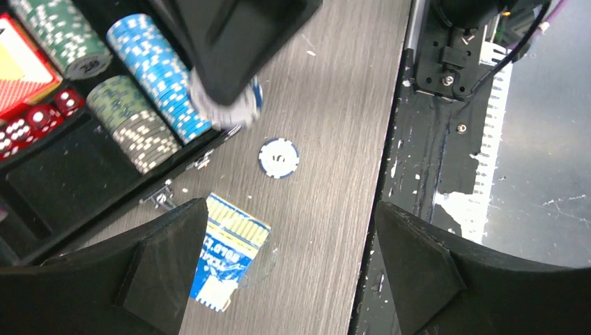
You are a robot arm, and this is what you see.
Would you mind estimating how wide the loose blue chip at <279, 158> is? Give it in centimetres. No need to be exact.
4 cm
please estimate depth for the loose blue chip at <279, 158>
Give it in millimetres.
301 mm
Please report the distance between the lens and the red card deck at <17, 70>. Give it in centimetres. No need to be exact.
24 cm
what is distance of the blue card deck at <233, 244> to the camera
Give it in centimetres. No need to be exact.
27 cm
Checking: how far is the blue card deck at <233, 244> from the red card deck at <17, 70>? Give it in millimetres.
227 mm
